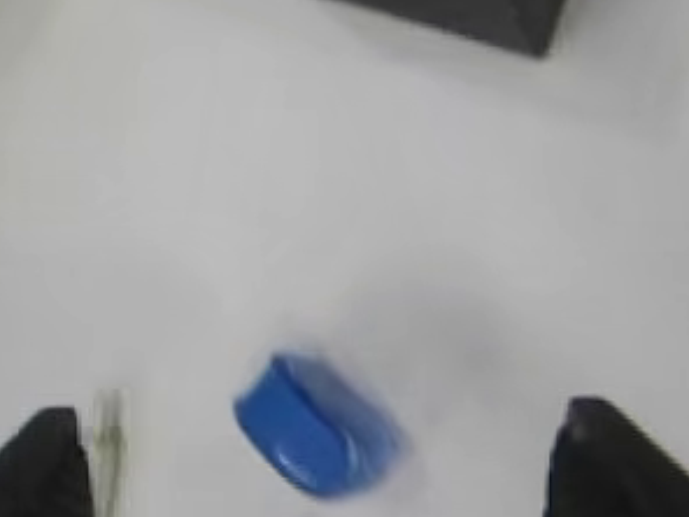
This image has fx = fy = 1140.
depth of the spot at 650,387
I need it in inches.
Roughly 11.0 inches
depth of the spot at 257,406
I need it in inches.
Roughly 10.8 inches
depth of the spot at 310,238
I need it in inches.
Roughly 11.9 inches
